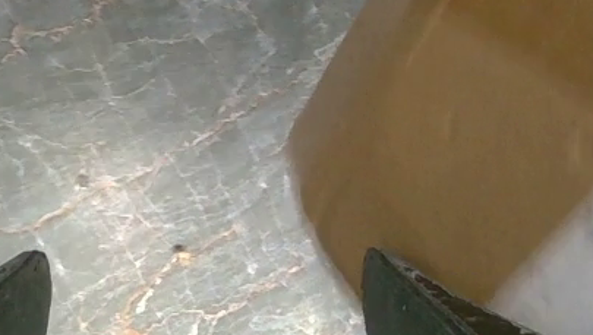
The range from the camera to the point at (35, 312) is 0.128 m.
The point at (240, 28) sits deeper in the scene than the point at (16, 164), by 0.037 m.
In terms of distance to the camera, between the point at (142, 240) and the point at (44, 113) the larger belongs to the point at (142, 240).
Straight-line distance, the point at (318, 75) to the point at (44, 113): 0.123 m.
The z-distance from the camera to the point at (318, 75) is 0.289 m.
